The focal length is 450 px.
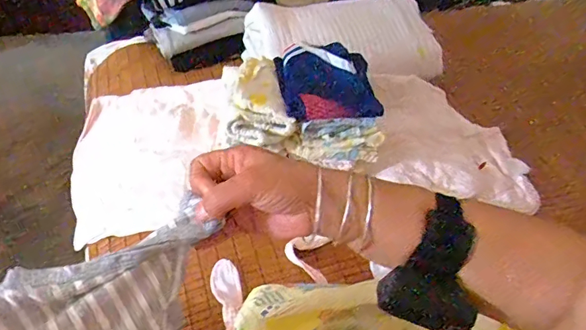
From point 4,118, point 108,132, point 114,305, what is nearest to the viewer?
point 114,305

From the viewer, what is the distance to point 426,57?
120.1cm

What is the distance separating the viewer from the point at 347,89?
0.788 metres

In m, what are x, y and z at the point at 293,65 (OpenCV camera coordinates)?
(-0.001, -0.183, 0.838)

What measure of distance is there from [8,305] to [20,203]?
142.4 cm

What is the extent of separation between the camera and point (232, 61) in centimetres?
114.2

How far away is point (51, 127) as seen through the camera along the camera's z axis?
157.4 centimetres

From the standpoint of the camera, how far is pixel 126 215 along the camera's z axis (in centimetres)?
80.7

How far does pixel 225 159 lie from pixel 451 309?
0.218 m

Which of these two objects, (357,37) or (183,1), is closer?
(183,1)

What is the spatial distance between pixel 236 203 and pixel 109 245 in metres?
0.545

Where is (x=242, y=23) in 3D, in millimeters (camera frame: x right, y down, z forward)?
(-124, -344, 1100)

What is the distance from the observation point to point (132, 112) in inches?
39.32

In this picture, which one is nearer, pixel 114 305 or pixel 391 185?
pixel 114 305

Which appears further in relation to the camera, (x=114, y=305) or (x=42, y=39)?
(x=42, y=39)

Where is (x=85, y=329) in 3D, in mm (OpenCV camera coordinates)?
(-157, 124, 330)

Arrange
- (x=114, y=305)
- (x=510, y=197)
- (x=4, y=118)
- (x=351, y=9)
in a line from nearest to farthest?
(x=114, y=305) → (x=510, y=197) → (x=351, y=9) → (x=4, y=118)

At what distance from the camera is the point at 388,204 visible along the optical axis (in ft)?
1.263

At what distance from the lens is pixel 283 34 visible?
1.020 meters

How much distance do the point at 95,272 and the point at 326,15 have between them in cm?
112.1

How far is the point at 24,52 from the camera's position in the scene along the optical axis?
1.549 m

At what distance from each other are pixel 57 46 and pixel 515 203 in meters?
1.555

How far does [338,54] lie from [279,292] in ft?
1.569
